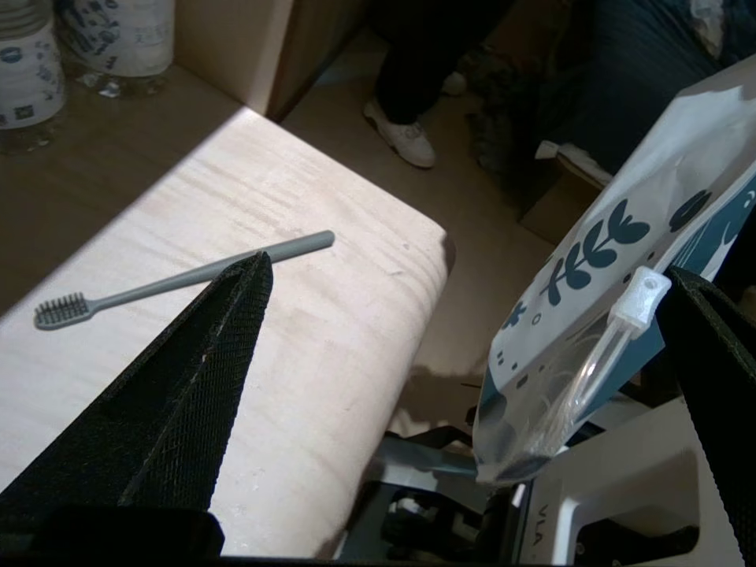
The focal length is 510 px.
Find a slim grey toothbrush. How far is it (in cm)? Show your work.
Location: (179, 276)
Opposite edges: (34, 320), (331, 231)
Apparent size = sqrt((331 - 34)^2 + (320 - 231)^2) = 310 px
True size: about 17.8 cm
Distance from the camera = focal length * true size / apparent size = 510 * 17.8 / 310 = 29.3 cm
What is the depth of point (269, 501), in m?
0.266
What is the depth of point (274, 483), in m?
0.271
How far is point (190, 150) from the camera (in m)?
0.358
